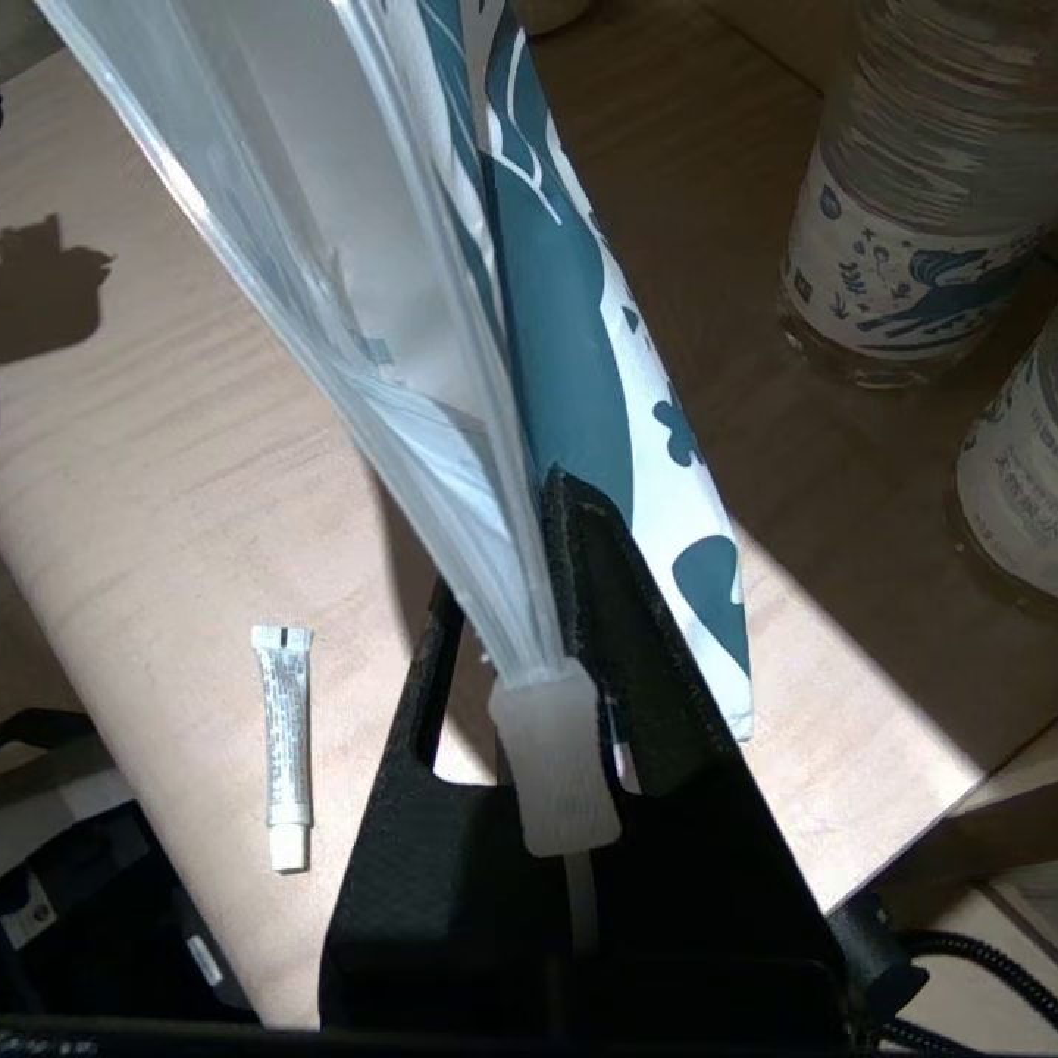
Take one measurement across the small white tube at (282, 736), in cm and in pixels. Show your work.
Actual size ≈ 7.5 cm
Endpoints: (282, 626), (283, 873)
Apparent size = sqrt((283 - 282)^2 + (873 - 626)^2) = 247 px
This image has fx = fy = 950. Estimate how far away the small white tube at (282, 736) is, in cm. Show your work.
Depth = focal length * actual size / apparent size = 950 * 7.5 / 247 = 28.8 cm
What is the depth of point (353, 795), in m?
0.284
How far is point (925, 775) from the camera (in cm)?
26.6
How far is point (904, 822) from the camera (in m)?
0.262
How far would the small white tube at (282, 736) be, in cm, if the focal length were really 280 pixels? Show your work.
Depth = focal length * actual size / apparent size = 280 * 7.5 / 247 = 8.5 cm
